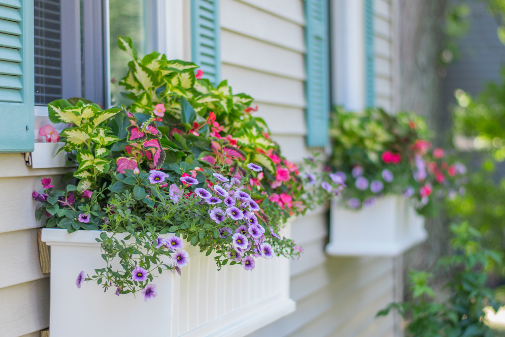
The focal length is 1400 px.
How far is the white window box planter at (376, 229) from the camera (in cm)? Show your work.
Edge pixels: (330, 226), (424, 227)
True size ≈ 28.2 cm
Size in the image = √((424 - 330)² + (227 - 226)²) = 94 px
Distance from the camera = focal length × true size / size in the image = 1400 × 28.2 / 94 = 420.0 cm
